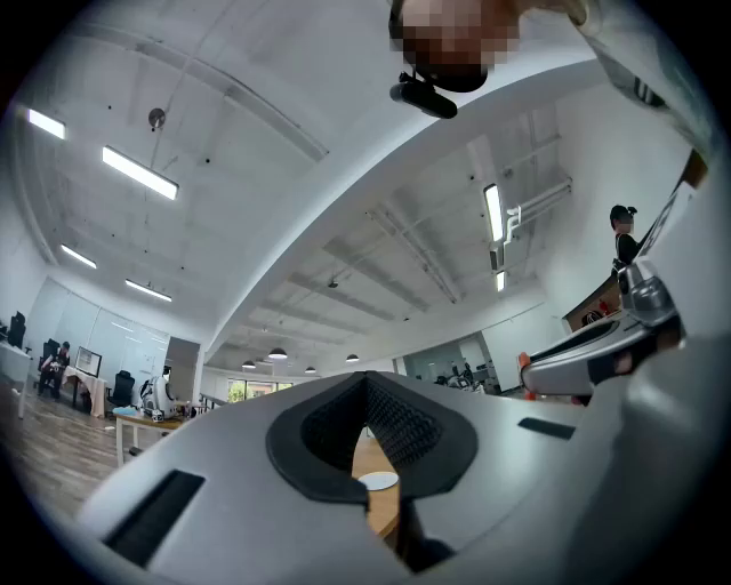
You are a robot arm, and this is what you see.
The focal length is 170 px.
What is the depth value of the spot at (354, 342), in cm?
Approx. 729cm
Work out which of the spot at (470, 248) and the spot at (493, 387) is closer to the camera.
The spot at (470, 248)
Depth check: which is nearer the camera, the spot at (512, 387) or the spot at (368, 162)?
The spot at (368, 162)
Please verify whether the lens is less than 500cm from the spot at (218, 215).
Yes
